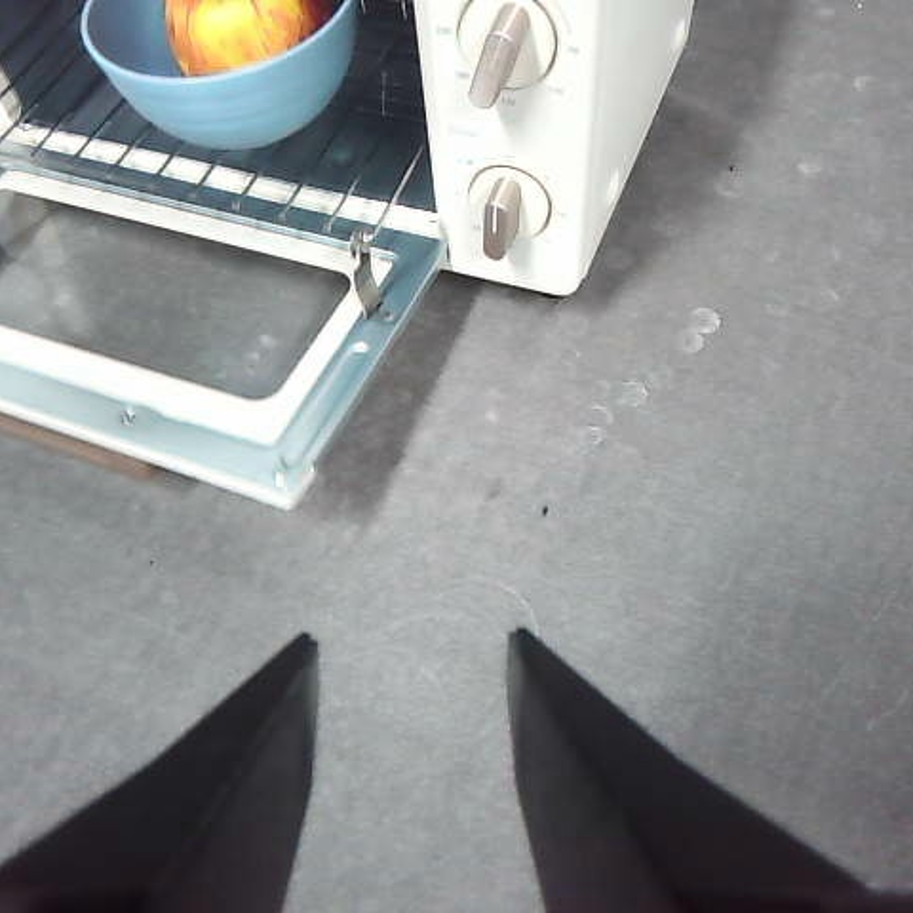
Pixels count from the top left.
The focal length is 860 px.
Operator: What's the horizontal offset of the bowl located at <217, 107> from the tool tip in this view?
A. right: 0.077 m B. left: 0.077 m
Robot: B
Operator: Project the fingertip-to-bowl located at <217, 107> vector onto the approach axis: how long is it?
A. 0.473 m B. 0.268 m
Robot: B
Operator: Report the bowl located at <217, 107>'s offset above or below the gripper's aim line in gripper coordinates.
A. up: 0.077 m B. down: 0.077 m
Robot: A
